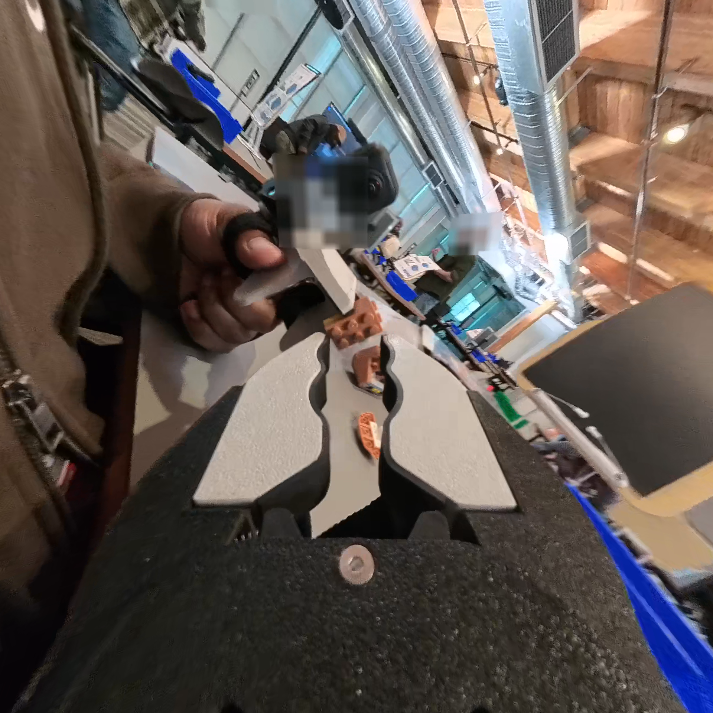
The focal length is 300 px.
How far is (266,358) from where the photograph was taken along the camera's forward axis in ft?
0.938

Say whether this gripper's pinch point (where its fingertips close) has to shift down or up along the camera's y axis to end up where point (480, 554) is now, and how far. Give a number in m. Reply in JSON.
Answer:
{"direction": "down", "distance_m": 0.043}

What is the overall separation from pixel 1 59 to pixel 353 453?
0.279m

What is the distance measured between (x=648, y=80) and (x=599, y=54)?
1.567 ft

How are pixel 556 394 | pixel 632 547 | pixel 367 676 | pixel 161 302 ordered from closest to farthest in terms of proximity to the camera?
1. pixel 367 676
2. pixel 161 302
3. pixel 556 394
4. pixel 632 547

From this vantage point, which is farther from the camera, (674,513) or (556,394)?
(556,394)

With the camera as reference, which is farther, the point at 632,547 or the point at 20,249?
the point at 632,547

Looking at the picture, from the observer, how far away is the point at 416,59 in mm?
4000

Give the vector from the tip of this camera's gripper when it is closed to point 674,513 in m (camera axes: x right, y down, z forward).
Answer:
(0.509, 0.260, 0.335)

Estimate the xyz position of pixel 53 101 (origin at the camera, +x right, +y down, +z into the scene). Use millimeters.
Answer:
(-107, -90, 105)

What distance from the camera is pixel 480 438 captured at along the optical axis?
0.258ft

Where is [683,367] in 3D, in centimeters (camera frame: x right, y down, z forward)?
(61.6, 2.1, 56.3)

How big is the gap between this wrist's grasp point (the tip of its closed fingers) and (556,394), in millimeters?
634

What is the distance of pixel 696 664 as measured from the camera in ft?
1.088

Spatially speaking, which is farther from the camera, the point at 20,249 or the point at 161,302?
the point at 161,302

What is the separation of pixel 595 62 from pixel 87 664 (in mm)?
3951

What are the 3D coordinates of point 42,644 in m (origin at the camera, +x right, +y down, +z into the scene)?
(-0.100, 0.092, 0.096)

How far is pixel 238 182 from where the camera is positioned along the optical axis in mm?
2366

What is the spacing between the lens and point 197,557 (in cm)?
5.3

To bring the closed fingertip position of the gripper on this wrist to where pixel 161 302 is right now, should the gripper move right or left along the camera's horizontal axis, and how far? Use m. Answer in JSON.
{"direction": "left", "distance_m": 0.142}

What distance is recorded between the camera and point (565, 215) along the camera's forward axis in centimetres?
369.6

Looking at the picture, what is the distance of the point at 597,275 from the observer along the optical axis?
16.312ft

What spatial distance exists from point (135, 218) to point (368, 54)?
6.702 metres

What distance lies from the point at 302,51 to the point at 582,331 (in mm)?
6436

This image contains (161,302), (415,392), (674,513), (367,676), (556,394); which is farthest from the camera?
(556,394)

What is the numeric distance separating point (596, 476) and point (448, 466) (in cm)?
226.3

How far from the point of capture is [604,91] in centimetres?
298.6
